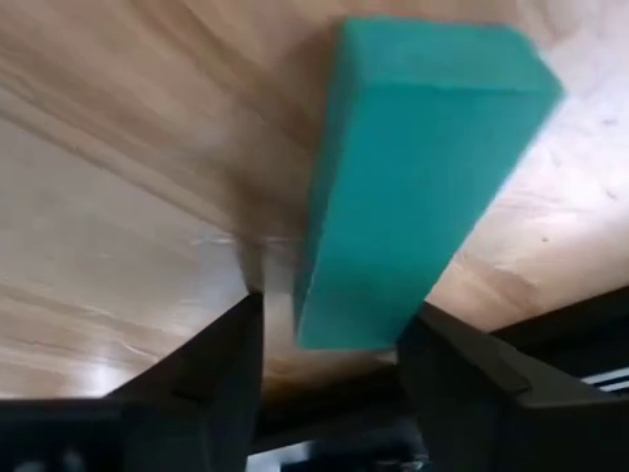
Query: Compare the depth of the point at (417, 214) and the point at (568, 283). Which is farther?
Result: point at (568, 283)
Query: If you measured straight from the point at (493, 424) to the green block at (417, 171) with a ruler, what would you get, in cm? Leave out the unit.
Result: 3.9
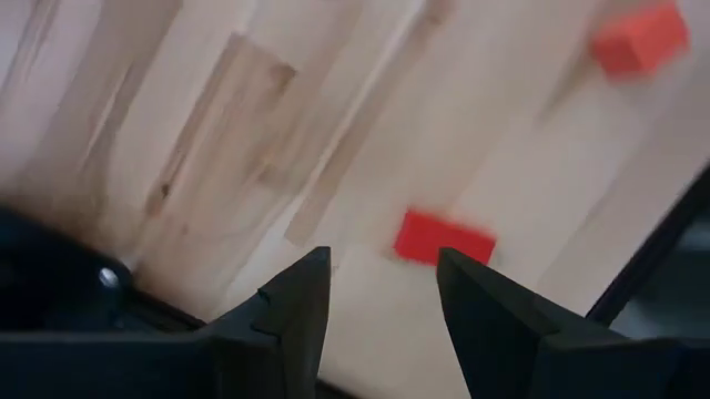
Query: If you measured straight from the point at (371, 40) to the red block at (445, 237) with a ruler, what would you get, in cm? Leave out the unit.
Result: 13.5
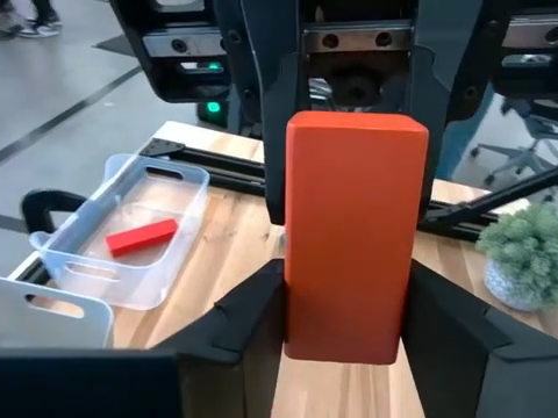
Query: If you measured straight from the red block at (144, 237) to the point at (320, 247) with a ruler, what would you get, in cm? Leave out the unit.
Result: 46.3
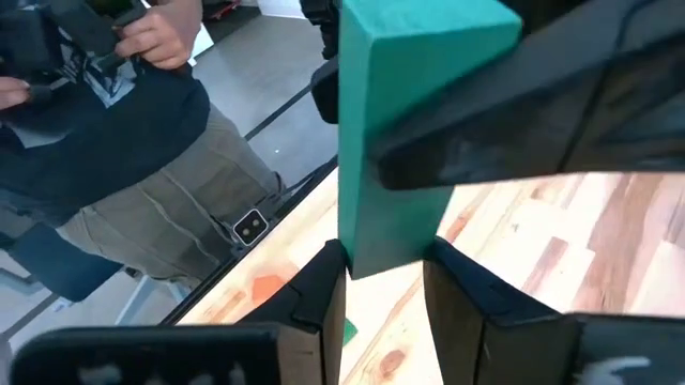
Query: If you measured straight from the point at (483, 316) to the point at (408, 280) with a ruler, what would you get, in cm? Leave out the unit.
Result: 35.9
